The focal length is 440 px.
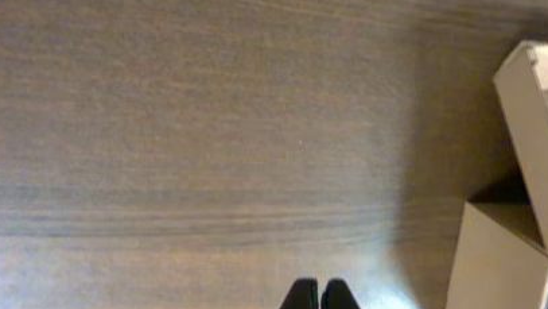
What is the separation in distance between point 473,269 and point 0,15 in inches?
14.33

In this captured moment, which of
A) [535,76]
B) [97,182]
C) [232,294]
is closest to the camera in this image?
[535,76]

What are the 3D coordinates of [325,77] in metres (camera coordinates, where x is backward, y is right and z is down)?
(-0.307, 0.037, -0.054)

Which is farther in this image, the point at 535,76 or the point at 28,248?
the point at 28,248

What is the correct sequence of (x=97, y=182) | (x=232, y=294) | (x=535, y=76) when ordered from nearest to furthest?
1. (x=535, y=76)
2. (x=97, y=182)
3. (x=232, y=294)

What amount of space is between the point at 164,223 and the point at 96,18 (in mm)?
141

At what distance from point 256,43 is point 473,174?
0.200 metres

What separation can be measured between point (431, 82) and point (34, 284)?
0.314 meters

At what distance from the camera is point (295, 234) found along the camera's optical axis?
334 millimetres

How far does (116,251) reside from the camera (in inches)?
12.67

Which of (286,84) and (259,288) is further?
(259,288)

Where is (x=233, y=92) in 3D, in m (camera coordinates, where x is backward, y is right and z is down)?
(-0.303, -0.026, -0.042)

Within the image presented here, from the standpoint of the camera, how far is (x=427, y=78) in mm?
315

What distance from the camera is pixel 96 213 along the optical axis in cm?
31.3

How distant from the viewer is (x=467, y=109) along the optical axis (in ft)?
1.064

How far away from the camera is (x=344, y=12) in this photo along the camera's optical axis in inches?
11.69

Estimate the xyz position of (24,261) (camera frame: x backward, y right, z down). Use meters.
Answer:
(-0.316, -0.165, 0.071)

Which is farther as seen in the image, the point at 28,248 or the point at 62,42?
the point at 28,248

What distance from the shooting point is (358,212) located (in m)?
0.335

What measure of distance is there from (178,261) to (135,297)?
0.133 feet

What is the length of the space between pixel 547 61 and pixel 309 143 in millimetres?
184

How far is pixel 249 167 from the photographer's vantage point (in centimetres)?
31.7

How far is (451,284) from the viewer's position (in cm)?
35.9
